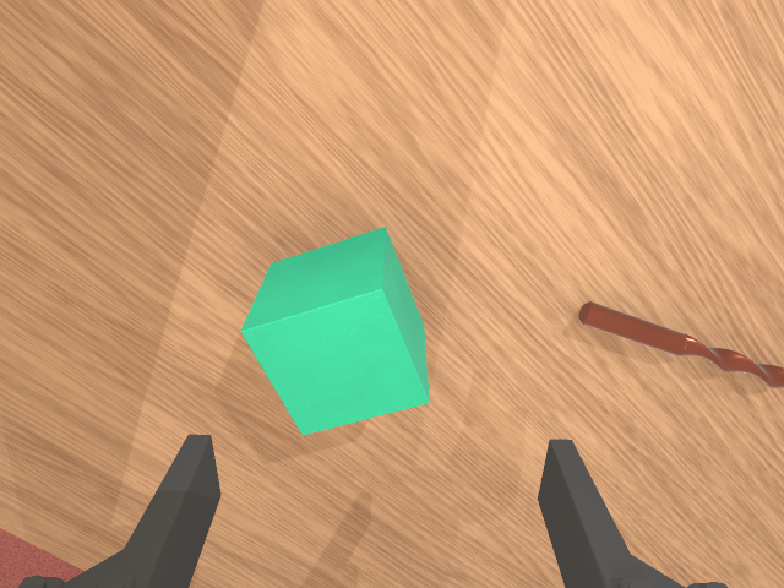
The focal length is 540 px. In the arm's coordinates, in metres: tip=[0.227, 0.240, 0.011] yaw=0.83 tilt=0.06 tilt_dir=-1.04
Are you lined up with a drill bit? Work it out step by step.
Drill bit: pixel (675, 342)
Where the gripper would land: (384, 366)
Error right in the image ≈ 0.126 m
Error up in the image ≈ -0.015 m, after correcting for the viewing angle (in raw pixels, the point is above the landing spot)
Image right, in the arm's axes = (cos(yaw), sin(yaw)) = (cos(0.83), sin(0.83)) = (0.675, 0.738)
Image up, in the arm's axes = (-sin(yaw), cos(yaw)) = (-0.738, 0.675)
Move = error right × image right + error up × image up = 0.126 × (0.675, 0.738) + (-0.015) × (-0.738, 0.675) = (0.096, 0.083) m
Target = tip + move = (0.227, 0.240) + (0.096, 0.083) = (0.323, 0.323) m
Length of the move = √(0.096² + 0.083²) = 0.127 m
Lined up (within 0.02 m)? 0.127 ≥ 0.02, so no
